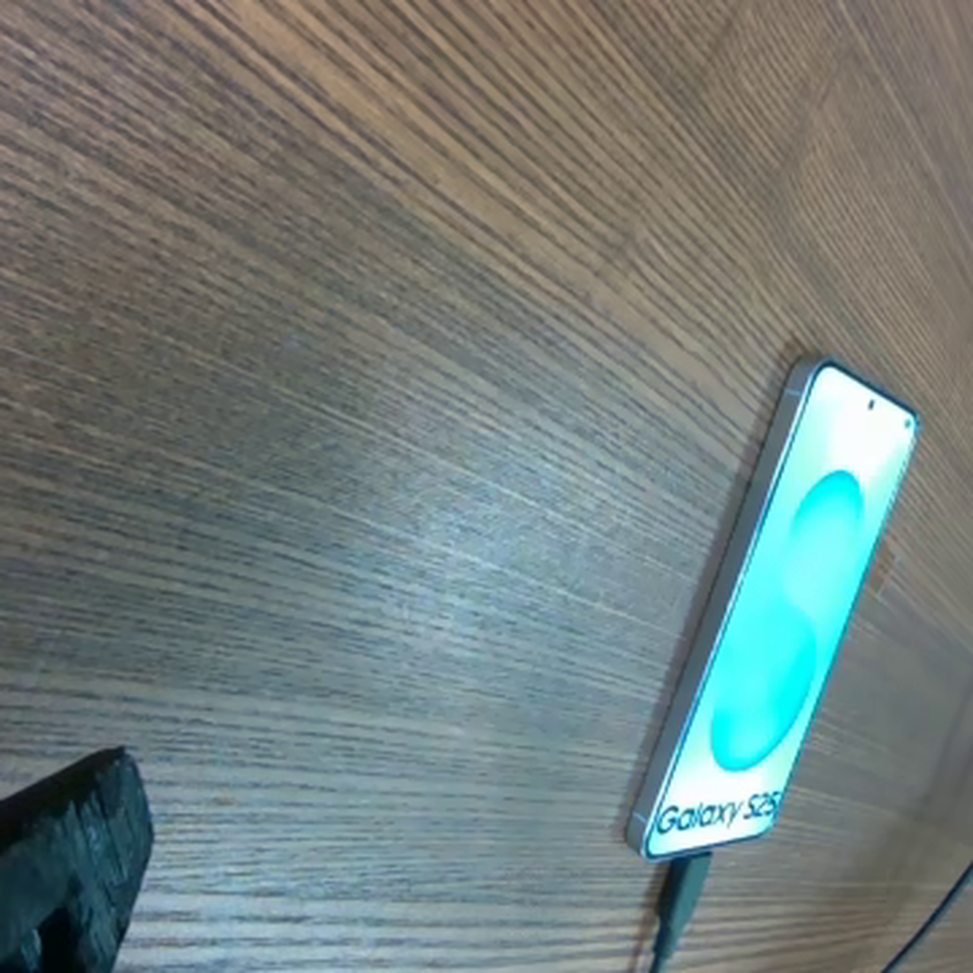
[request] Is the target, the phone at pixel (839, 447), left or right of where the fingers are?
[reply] right
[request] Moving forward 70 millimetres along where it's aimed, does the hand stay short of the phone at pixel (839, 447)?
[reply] yes
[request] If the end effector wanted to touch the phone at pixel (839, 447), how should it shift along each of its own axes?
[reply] right by 72 millimetres, down by 26 millimetres, forward by 157 millimetres
